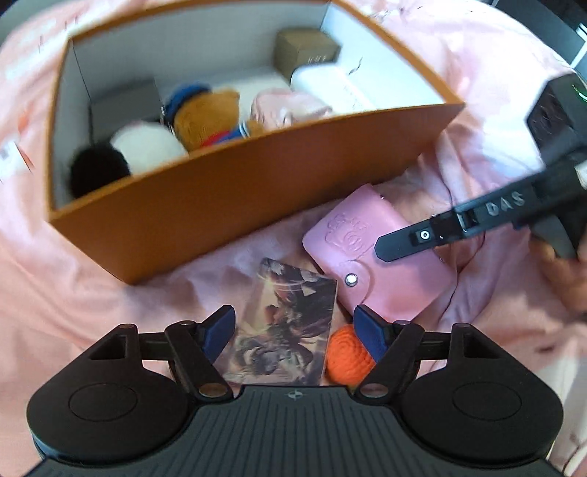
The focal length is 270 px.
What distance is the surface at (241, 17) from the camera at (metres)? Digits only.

0.22

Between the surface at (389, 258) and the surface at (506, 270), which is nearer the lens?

surface at (389, 258)

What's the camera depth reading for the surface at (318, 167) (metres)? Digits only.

0.16

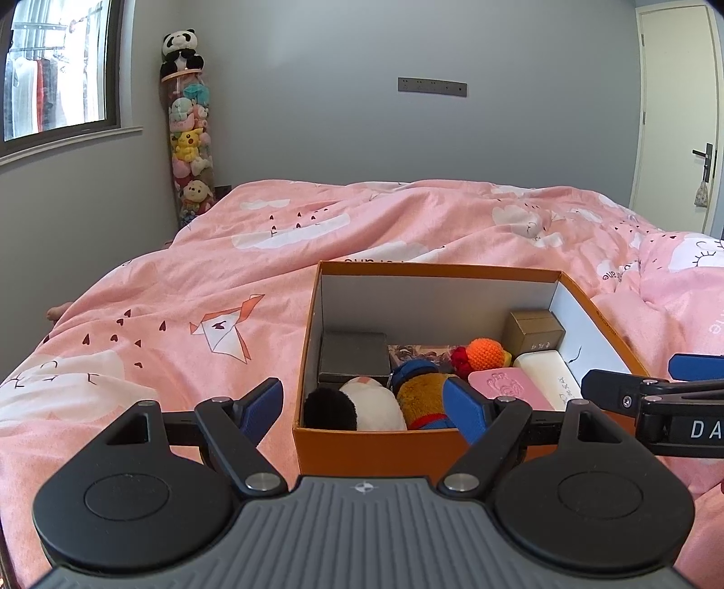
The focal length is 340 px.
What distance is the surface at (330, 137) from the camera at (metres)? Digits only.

1.90

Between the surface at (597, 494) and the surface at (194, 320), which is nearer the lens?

surface at (597, 494)

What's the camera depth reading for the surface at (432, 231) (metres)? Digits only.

0.59

